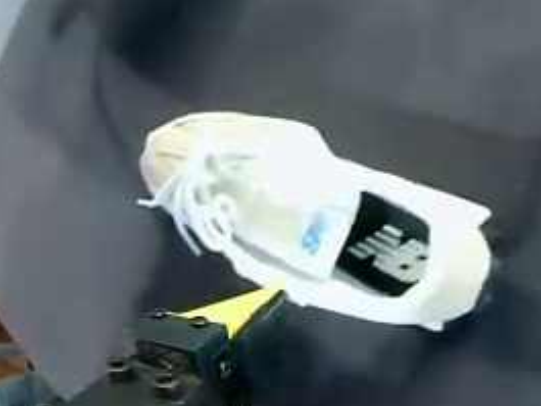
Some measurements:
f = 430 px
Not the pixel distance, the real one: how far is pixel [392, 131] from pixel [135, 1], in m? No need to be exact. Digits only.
0.38
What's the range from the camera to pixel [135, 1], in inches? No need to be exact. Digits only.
19
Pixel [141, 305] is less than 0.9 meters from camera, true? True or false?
true
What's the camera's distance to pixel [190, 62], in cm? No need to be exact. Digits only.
43
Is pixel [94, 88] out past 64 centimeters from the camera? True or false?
false
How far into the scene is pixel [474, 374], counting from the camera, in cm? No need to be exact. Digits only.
27
